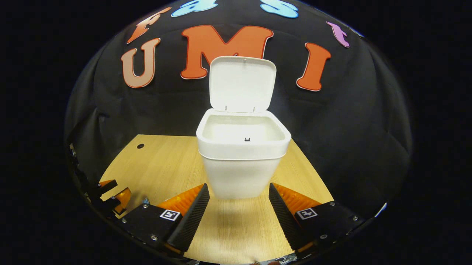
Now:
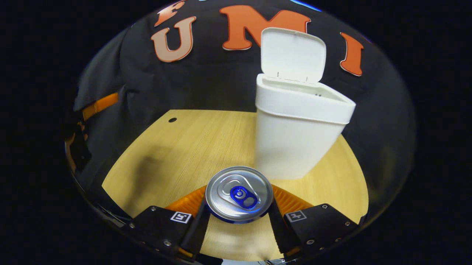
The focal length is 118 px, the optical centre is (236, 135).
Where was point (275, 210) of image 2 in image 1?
on the gripper
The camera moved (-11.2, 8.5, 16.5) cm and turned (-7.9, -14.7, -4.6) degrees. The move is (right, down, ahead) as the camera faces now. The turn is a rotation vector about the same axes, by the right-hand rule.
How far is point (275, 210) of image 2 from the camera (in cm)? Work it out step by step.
Match in image 1: it moves with the camera, so can't triangulate
Depth by eye ≈ 7.5 cm
